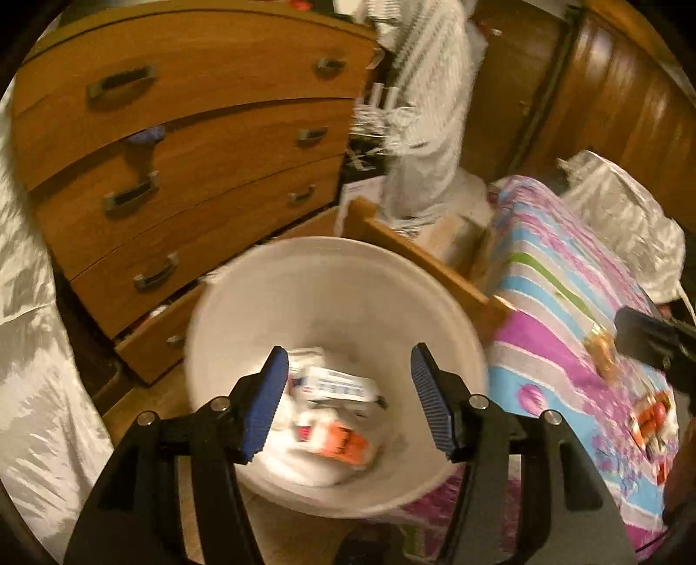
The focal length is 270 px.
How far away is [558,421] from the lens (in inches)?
2.26

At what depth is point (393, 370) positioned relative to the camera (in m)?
0.314

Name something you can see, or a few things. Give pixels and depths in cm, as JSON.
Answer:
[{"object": "white round bin", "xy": [348, 286], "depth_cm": 30.6}, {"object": "white printed box", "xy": [335, 384], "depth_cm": 31.4}, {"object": "wooden dresser", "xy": [195, 144], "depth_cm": 34.3}, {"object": "orange wrapper", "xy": [343, 443], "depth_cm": 28.8}, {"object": "flowered bedspread", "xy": [565, 304], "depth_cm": 37.3}]

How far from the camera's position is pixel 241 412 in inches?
2.86

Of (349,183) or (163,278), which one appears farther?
(349,183)

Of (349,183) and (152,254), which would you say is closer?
(152,254)

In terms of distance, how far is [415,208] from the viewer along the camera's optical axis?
1.226 metres

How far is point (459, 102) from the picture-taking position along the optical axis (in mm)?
1154

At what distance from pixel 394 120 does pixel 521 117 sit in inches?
69.74

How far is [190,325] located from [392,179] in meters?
0.856

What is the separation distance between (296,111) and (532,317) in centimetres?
58.4

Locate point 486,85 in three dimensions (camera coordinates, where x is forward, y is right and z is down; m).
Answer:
(1.644, 1.226, -1.837)

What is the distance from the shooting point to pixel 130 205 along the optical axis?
0.303 m

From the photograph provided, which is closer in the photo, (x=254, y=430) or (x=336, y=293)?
(x=254, y=430)

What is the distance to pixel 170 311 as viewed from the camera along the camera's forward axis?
489 millimetres

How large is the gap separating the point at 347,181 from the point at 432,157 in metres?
0.541

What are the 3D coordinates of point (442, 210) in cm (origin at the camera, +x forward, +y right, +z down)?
(146.6, 54.3, -46.5)

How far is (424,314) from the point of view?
26.7 cm
